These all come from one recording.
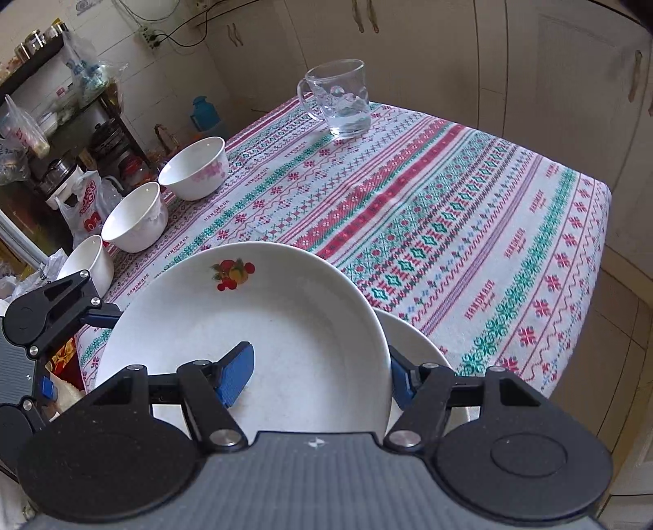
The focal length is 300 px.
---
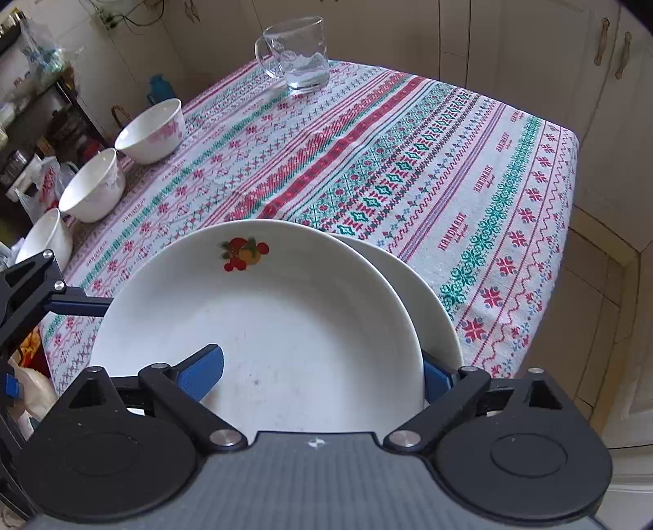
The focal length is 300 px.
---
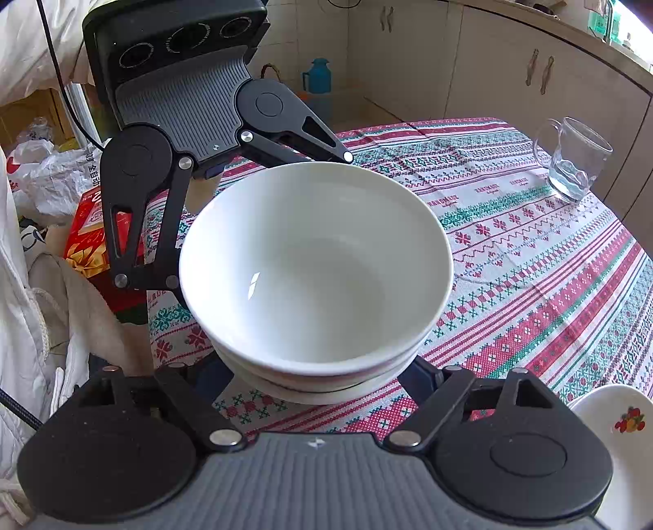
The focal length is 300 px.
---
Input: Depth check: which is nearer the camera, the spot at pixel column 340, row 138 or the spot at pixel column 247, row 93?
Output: spot at pixel column 247, row 93
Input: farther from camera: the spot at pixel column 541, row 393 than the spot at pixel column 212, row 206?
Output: No.
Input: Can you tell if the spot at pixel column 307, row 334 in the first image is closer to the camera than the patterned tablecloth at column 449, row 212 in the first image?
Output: Yes.
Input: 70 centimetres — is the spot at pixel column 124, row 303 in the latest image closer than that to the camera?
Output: Yes.
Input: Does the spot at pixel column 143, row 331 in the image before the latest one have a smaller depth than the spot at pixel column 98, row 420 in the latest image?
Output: No.
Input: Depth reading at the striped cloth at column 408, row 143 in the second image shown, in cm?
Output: 27.2
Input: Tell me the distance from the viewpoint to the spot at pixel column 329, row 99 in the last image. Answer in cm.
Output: 144.9
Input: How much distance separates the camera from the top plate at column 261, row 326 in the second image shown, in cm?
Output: 16.3
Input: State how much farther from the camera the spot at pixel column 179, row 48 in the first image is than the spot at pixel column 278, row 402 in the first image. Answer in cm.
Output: 113.9
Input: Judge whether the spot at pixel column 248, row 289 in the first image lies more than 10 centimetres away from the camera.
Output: Yes.
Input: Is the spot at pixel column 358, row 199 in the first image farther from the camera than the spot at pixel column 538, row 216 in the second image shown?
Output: Yes.
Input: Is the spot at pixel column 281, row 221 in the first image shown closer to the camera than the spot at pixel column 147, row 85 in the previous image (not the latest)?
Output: Yes.
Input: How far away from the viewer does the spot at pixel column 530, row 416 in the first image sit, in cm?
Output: 5.4
